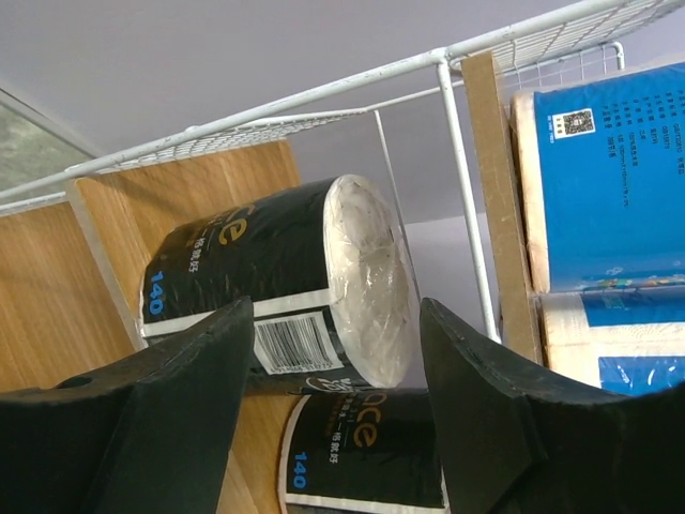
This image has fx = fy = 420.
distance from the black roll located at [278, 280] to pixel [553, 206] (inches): 4.9
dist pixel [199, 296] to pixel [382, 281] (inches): 3.1
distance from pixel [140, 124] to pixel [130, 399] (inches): 16.4
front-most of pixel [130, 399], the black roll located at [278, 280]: pixel [130, 399]
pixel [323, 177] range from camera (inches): 17.9
